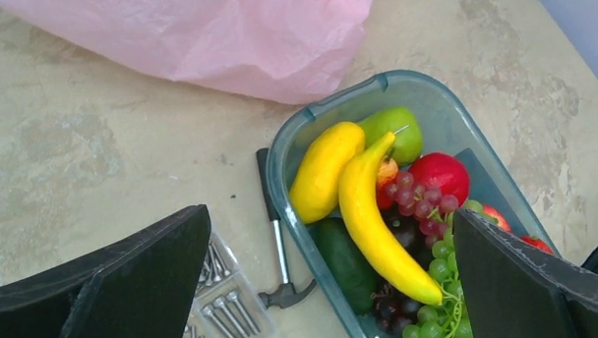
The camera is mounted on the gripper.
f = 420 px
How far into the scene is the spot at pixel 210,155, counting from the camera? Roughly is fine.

0.46 m

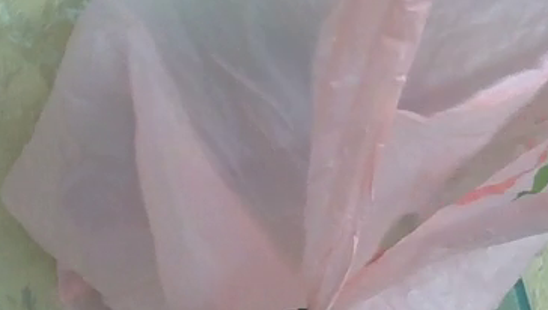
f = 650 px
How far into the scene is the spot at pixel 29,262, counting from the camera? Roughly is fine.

0.30 m

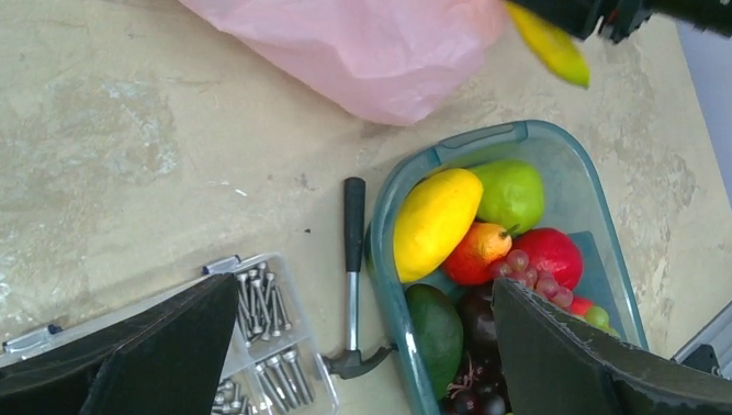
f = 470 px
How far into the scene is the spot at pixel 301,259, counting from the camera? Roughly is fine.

0.39 m

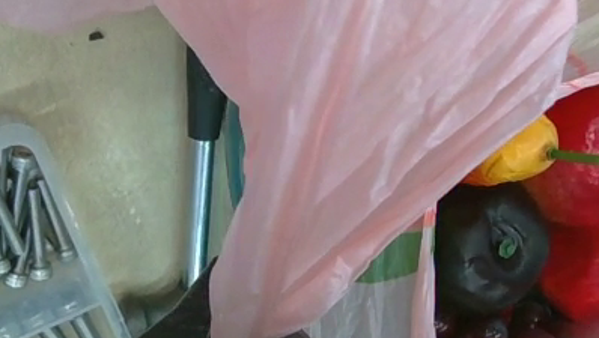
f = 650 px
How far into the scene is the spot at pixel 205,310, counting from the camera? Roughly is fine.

0.11 m

